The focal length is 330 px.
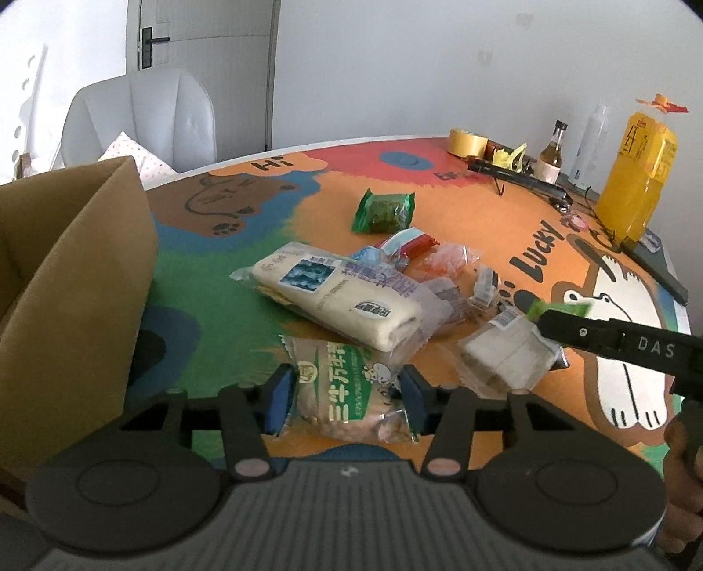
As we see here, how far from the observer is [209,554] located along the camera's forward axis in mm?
35

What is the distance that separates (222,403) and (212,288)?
15.9cm

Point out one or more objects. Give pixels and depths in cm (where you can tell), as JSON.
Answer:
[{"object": "open cardboard box", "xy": [75, 281], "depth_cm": 10.1}, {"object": "yellow bottle", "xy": [637, 176]}, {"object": "long cream bread packet", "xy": [334, 299], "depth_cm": 18.2}, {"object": "small glass bottle", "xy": [555, 154]}, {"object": "colourful mat", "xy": [440, 193], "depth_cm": 41.0}, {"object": "green-and-white biscuit packet", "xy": [347, 391], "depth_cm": 14.1}]

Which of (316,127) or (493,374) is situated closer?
(493,374)

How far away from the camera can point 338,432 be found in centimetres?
13.6

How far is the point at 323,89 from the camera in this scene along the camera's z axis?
4.450 feet

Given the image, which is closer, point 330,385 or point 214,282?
point 330,385

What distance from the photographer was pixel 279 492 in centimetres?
5.2

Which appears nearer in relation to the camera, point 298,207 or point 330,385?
point 330,385

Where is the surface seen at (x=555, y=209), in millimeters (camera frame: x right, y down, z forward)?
(348, -143, 458)

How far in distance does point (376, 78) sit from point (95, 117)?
103.5 centimetres

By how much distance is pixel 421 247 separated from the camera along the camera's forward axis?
0.904ft

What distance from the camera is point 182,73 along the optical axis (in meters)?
0.711

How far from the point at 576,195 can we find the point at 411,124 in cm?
73.0

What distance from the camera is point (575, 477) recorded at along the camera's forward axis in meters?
0.047

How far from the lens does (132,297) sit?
0.156 m

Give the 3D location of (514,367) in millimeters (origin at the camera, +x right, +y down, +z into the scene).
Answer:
(95, 42, 168)

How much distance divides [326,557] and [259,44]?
2081 mm
